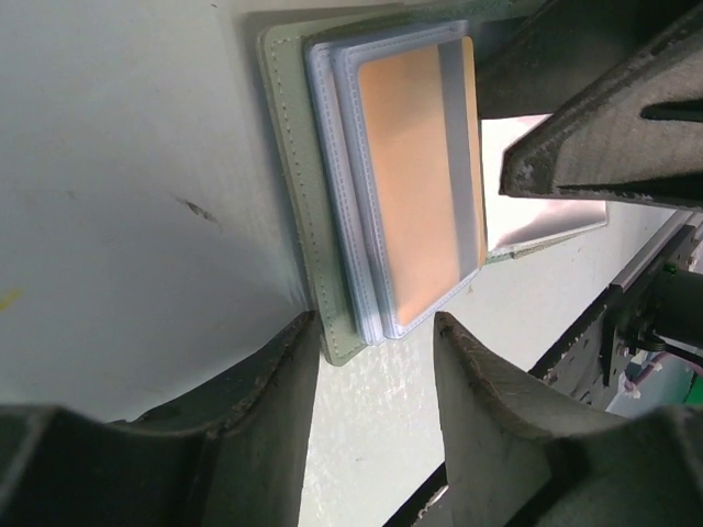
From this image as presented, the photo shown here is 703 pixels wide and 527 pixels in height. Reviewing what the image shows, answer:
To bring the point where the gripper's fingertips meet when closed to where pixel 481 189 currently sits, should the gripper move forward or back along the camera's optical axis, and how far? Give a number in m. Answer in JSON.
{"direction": "forward", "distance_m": 0.029}

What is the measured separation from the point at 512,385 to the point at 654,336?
37.9 centimetres

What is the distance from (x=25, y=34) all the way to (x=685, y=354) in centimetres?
47.3

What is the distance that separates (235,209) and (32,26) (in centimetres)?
5.5

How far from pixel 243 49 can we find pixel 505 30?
11.7 centimetres

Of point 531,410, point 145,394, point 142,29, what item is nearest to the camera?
point 531,410

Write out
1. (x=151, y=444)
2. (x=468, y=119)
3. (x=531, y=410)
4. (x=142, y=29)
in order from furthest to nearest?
(x=468, y=119)
(x=142, y=29)
(x=531, y=410)
(x=151, y=444)

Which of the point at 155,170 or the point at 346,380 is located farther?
the point at 346,380

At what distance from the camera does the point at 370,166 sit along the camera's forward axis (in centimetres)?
13.7

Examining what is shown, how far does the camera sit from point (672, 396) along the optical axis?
62.7 cm

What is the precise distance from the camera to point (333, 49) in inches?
4.83

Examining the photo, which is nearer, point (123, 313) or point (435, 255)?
point (123, 313)

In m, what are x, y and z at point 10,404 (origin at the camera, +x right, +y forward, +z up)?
(-0.072, 0.104, -0.030)

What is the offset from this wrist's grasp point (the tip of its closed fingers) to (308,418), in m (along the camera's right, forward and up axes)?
(-0.019, -0.024, -0.023)

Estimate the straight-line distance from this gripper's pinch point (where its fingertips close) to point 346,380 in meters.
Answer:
0.04

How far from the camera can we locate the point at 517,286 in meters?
0.25

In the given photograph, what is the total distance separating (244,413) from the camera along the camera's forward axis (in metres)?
0.07

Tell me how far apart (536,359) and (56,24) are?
0.28m

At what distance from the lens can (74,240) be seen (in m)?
0.10

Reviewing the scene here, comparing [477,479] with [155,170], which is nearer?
[477,479]

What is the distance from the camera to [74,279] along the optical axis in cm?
10.6

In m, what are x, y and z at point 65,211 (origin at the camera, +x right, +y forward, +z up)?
(-0.059, 0.101, 0.011)

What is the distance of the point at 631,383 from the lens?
0.44 m

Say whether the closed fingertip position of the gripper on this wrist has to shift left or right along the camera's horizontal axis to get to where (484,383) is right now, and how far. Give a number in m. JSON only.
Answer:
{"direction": "right", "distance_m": 0.017}

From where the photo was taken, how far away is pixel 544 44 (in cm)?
15.5

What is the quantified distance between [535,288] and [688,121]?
0.529ft

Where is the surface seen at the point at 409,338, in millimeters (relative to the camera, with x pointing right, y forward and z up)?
(24, 193, -31)
